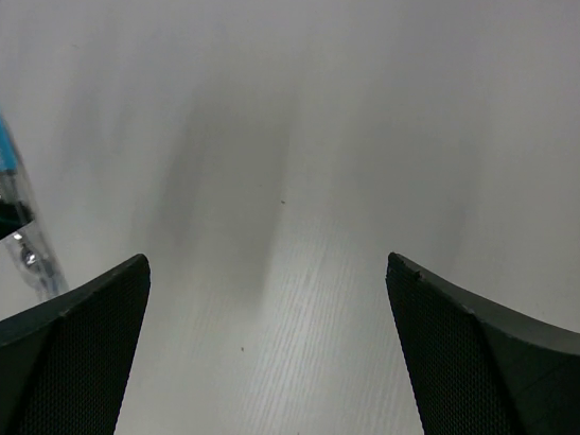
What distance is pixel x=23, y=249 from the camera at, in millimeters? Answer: about 276 mm
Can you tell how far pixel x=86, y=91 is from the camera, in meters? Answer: about 0.490 m
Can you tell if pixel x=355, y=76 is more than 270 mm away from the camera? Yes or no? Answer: yes
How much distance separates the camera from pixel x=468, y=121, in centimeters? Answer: about 33.3 cm
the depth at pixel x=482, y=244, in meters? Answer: about 0.318 m
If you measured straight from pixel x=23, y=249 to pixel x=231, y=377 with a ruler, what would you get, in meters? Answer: about 0.203 m
